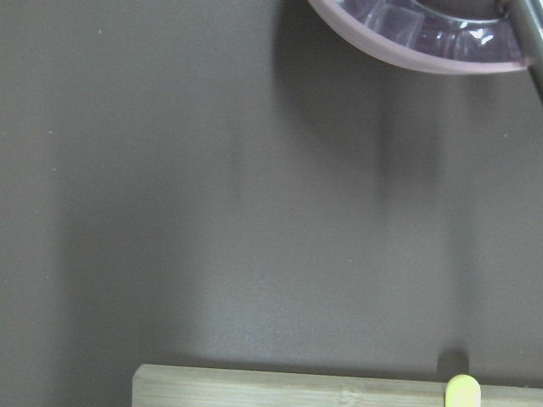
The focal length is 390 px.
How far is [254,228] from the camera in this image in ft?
0.884

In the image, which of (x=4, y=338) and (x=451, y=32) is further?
(x=4, y=338)

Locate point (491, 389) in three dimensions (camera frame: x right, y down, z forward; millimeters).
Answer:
(149, 128, 266)

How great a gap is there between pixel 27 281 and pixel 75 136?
10.9 cm

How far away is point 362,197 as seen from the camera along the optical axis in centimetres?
26.7

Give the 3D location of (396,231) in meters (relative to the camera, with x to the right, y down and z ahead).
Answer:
(0.085, 0.020, 0.268)

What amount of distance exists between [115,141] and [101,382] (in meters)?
0.172

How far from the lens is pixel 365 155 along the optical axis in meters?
0.265

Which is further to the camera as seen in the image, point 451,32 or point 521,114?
point 521,114

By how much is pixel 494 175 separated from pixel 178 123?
0.708 ft

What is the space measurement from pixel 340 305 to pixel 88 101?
0.222m

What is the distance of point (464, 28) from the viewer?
178 millimetres

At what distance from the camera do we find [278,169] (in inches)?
10.48

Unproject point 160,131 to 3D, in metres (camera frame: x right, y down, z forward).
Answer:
(-0.076, -0.048, 0.266)

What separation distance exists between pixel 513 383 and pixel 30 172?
14.44 inches

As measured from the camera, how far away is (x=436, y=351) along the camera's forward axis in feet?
0.897

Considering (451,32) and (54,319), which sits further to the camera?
(54,319)

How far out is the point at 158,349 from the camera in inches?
10.90

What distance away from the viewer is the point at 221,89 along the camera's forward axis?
0.263m

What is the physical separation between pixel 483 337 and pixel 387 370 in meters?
0.070

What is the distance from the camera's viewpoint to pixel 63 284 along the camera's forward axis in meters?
0.275
